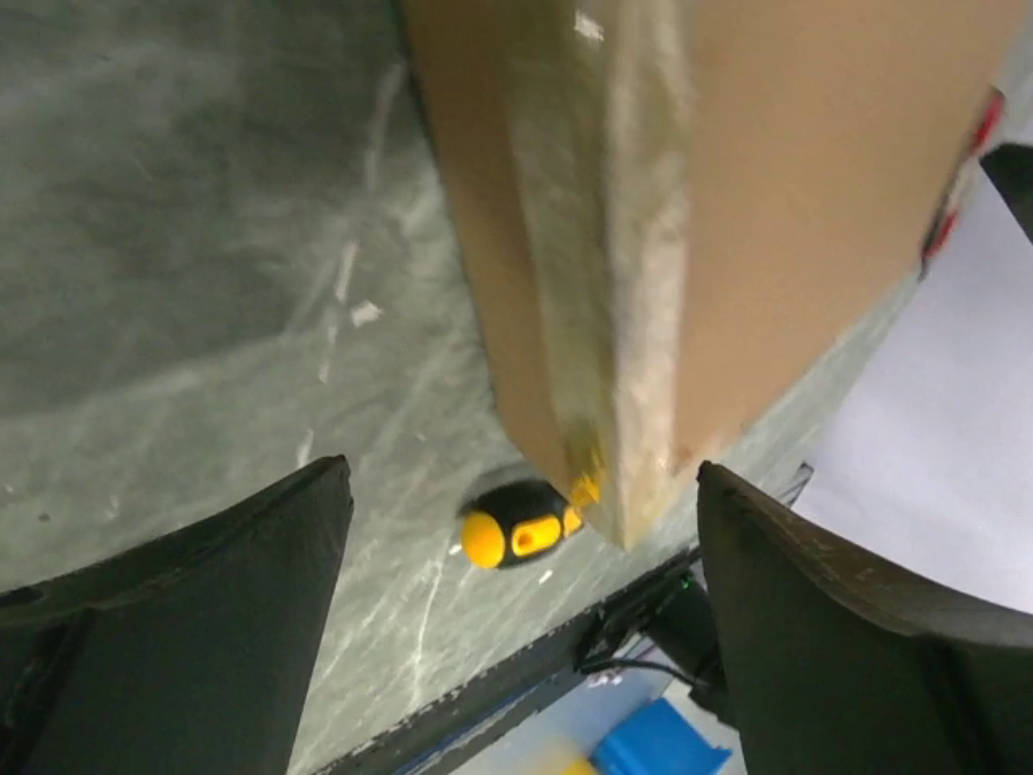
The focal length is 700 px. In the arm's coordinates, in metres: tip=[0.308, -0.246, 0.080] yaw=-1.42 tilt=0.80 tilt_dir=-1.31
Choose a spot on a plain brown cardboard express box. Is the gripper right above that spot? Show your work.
Plain brown cardboard express box: pixel (840, 81)
Going straight down, the gripper lands at: (348, 328)
Gap right in the image: about 0.104 m
Gap up in the image: about 0.054 m
Image right, in the arm's axes = (cos(yaw), sin(yaw)) = (cos(-1.42), sin(-1.42)) = (0.150, -0.989)
Image up, in the arm's axes = (-sin(yaw), cos(yaw)) = (0.989, 0.150)
Move = gap right * image right + gap up * image up = 0.104 * (0.150, -0.989) + 0.054 * (0.989, 0.150) = (0.069, -0.095) m
Goal = tip + move = (0.308, -0.246) + (0.069, -0.095) = (0.377, -0.341) m
Length of the move = sqrt(0.069^2 + (-0.095)^2) = 0.117 m
Lined up (within 0.02 m)? 0.117 >= 0.02, so no
